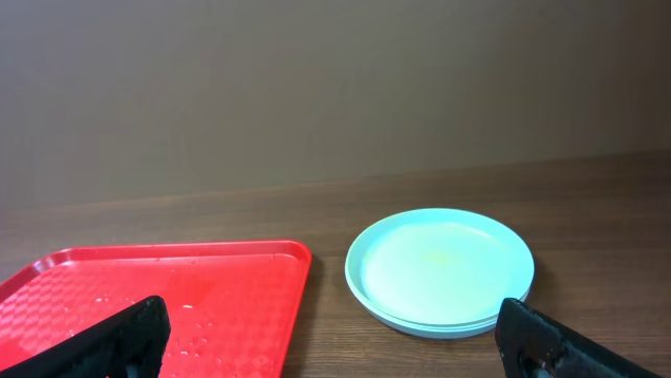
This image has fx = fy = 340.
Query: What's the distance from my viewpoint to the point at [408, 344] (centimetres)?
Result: 29.6 cm
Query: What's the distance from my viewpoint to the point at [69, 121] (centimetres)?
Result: 61.8 cm
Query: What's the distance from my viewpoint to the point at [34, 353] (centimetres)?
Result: 33.7 cm
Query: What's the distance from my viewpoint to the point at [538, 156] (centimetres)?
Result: 57.9 cm
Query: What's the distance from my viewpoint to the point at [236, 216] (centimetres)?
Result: 55.1 cm
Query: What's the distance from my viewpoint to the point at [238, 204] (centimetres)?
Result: 59.0 cm
